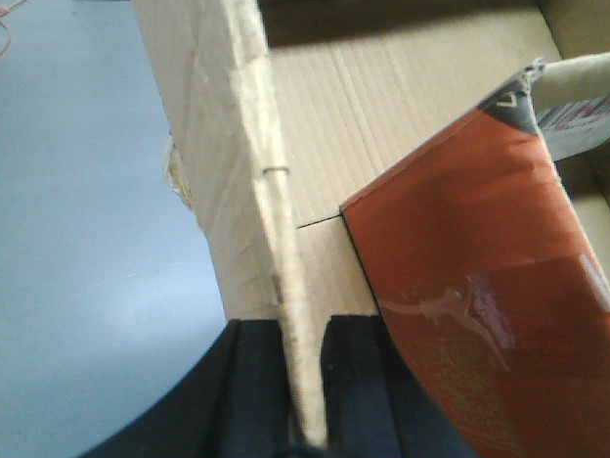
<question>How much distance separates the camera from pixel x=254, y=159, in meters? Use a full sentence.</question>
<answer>Looking through the camera, pixel x=254, y=159 is about 0.098 meters away.</answer>
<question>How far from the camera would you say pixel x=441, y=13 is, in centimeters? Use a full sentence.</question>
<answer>The distance from the camera to pixel x=441, y=13 is 34.2 centimeters.</answer>
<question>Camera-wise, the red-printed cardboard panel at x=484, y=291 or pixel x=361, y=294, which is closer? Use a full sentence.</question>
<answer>Checking the red-printed cardboard panel at x=484, y=291 against pixel x=361, y=294, the one with less depth is the red-printed cardboard panel at x=484, y=291.</answer>
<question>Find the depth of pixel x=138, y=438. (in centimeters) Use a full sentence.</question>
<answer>The camera sees pixel x=138, y=438 at a depth of 7.1 centimeters.</answer>
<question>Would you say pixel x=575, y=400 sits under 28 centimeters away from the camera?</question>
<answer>Yep.</answer>
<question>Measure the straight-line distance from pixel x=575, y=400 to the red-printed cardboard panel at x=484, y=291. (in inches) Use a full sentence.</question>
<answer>The vector from pixel x=575, y=400 to the red-printed cardboard panel at x=484, y=291 has a length of 2.0 inches.</answer>
